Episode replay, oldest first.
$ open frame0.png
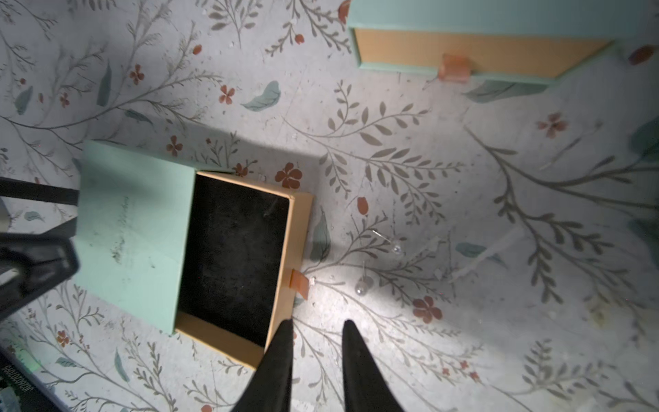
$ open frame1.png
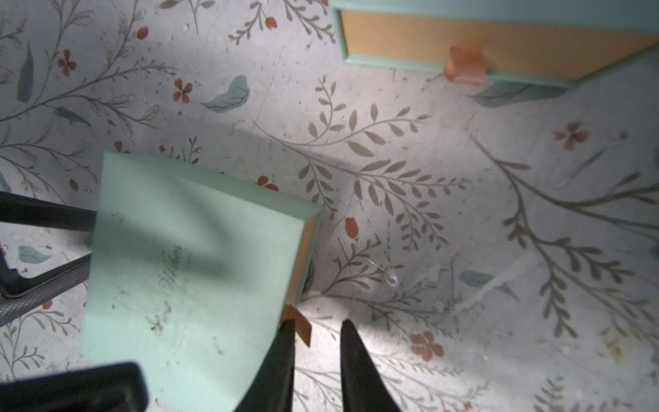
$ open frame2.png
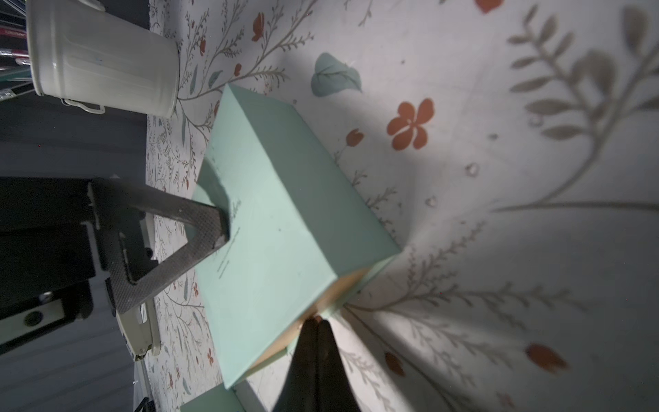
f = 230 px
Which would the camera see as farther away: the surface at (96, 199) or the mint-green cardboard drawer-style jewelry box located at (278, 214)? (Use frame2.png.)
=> the surface at (96, 199)
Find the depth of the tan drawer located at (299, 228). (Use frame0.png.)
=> 12.4 cm
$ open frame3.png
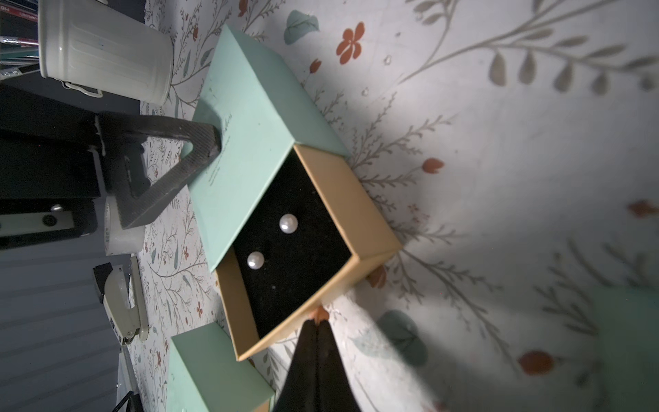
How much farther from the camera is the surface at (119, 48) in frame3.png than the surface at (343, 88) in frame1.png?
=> 16.2 cm
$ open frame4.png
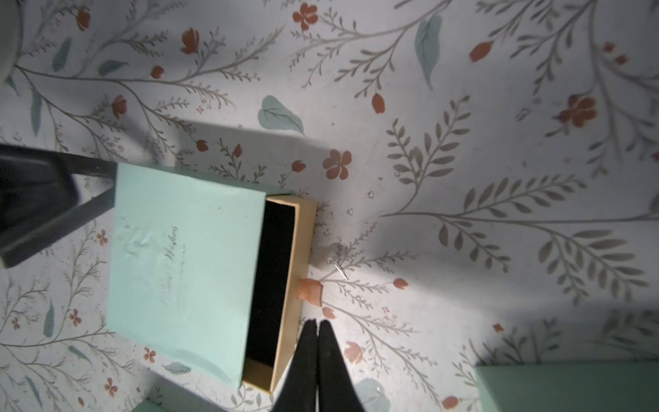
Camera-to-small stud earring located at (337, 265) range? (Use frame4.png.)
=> 13.2 cm
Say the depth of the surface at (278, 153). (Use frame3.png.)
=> 9.0 cm
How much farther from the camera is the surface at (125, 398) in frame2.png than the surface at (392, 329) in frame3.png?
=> 50.9 cm
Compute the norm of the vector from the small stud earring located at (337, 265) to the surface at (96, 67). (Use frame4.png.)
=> 22.9 cm
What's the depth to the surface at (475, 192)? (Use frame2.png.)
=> 6.7 cm
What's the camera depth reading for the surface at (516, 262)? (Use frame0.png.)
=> 11.3 cm
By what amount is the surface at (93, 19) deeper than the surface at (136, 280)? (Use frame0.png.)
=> 5.0 cm
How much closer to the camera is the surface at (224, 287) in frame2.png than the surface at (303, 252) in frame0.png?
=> 4.2 cm
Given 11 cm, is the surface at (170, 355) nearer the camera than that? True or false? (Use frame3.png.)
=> false
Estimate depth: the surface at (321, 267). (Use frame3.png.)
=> 10.6 cm
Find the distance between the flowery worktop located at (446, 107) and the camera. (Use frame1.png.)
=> 9.9 cm
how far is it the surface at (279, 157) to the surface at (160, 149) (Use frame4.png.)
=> 9.2 cm
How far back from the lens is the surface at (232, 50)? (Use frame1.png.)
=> 11.7 cm
